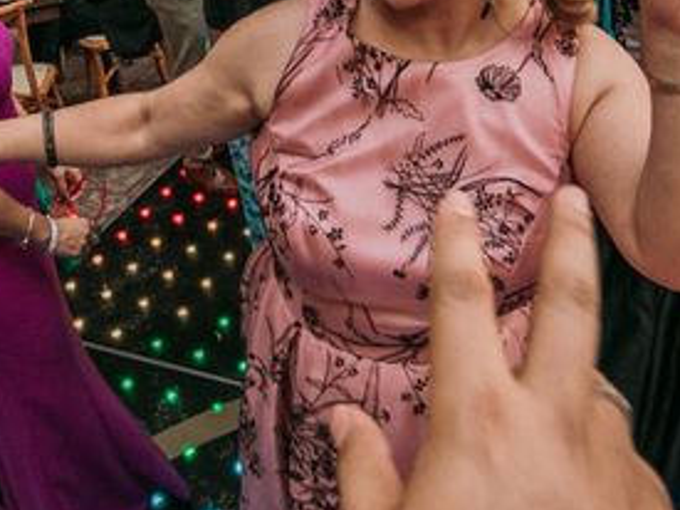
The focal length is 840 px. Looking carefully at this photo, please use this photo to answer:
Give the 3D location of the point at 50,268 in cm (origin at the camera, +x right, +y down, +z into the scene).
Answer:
(-79, 3, 232)

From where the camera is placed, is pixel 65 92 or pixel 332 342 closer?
pixel 332 342

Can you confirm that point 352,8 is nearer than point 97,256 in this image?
Yes

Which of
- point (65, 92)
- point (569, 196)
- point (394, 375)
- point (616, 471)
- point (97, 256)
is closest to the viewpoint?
point (616, 471)

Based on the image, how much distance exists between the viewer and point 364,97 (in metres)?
1.43

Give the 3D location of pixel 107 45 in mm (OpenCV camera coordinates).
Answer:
(-1374, -1232, 4812)

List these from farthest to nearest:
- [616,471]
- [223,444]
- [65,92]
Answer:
[65,92] > [223,444] > [616,471]

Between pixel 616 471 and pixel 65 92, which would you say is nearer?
pixel 616 471

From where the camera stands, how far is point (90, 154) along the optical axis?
1752 millimetres

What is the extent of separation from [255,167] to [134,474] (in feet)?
5.14

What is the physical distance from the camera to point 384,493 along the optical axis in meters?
0.65

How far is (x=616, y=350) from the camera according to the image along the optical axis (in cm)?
249

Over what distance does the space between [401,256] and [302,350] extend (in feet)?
1.04

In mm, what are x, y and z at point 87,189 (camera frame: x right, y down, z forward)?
(-1363, -360, 4516)

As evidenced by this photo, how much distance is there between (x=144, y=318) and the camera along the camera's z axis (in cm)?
364

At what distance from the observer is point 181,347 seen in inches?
137

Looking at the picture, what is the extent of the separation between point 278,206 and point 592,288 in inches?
34.7

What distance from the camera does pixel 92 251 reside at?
405 cm

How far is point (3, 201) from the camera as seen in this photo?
202 centimetres

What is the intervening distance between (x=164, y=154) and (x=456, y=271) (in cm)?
123

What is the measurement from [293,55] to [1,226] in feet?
3.08

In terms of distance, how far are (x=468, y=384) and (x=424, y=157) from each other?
0.81m

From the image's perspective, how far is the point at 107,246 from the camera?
160 inches
